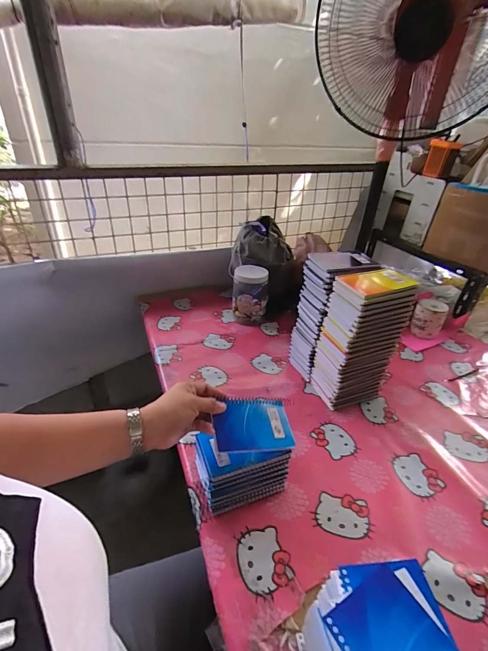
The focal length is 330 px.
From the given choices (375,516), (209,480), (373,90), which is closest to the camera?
(209,480)

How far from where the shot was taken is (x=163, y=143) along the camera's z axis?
2071mm

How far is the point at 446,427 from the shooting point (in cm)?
68.1

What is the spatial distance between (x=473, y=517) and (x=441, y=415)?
8.92 inches

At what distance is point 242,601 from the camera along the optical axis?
0.423 m

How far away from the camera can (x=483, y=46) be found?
69.22 inches

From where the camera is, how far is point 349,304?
591 millimetres

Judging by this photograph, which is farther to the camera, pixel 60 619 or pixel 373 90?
pixel 373 90

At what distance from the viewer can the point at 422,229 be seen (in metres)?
1.133

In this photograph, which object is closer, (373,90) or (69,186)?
(373,90)

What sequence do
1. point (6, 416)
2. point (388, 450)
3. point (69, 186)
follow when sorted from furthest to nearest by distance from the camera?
point (69, 186), point (388, 450), point (6, 416)

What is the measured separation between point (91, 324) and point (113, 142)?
1.535m

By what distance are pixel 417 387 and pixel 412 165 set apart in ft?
2.654

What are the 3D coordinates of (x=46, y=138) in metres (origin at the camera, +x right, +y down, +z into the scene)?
(-1.062, -1.001, 1.755)

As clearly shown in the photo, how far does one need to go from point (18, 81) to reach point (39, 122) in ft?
0.585

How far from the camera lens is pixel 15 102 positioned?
166.4cm

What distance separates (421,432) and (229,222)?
823 millimetres

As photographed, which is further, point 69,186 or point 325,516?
point 69,186

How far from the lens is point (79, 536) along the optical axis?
0.237m

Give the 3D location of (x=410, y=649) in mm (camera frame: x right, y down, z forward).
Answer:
(130, 253, 256)

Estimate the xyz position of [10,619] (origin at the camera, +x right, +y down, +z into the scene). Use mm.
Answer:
(-121, 152, 169)

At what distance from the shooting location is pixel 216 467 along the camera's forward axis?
489mm

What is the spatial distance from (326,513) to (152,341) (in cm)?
58.8
